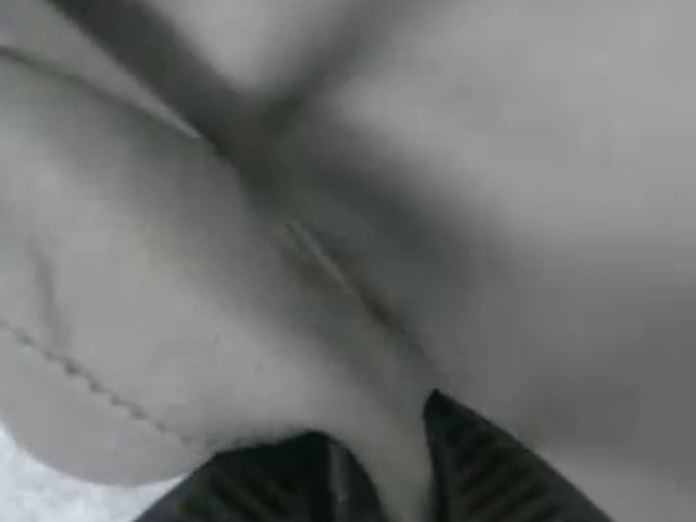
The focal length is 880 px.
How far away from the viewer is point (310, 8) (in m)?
0.111

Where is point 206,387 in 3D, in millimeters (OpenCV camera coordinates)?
(-19, 17, 125)

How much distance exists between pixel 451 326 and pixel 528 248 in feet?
0.056

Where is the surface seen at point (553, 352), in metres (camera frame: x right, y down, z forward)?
(0.030, 0.013, 0.127)

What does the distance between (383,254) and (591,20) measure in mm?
43

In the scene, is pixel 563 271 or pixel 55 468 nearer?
pixel 563 271

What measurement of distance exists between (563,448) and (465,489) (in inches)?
1.31

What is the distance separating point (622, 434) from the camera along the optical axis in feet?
0.431

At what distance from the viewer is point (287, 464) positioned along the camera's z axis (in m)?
0.113

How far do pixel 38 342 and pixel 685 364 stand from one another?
93mm

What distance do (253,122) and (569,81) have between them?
0.042 metres

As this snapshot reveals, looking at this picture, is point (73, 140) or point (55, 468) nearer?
point (73, 140)

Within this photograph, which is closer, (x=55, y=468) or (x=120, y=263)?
(x=120, y=263)

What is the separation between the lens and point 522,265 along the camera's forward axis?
12.2cm

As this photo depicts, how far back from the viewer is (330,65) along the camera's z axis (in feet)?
0.376

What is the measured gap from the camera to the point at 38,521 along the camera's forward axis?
0.563ft

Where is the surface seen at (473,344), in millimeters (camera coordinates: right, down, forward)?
(18, 12, 129)

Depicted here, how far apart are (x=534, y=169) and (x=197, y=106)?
4.6cm

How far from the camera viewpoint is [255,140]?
12.2cm

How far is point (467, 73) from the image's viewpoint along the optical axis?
11.2 cm

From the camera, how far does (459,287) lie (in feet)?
0.412
